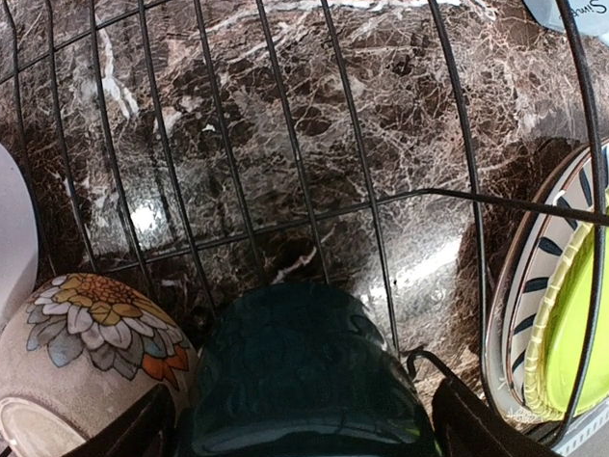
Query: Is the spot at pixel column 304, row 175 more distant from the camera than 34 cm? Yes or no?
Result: no
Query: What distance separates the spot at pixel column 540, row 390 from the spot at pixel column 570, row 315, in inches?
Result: The distance is about 2.2 in.
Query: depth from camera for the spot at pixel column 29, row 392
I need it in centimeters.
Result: It's about 7.7 cm away.
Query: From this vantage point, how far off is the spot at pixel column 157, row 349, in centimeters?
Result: 11.1 cm, roughly.
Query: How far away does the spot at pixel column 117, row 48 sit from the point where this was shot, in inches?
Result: The depth is 5.3 in.
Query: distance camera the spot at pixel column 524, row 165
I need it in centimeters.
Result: It's about 16.4 cm away.
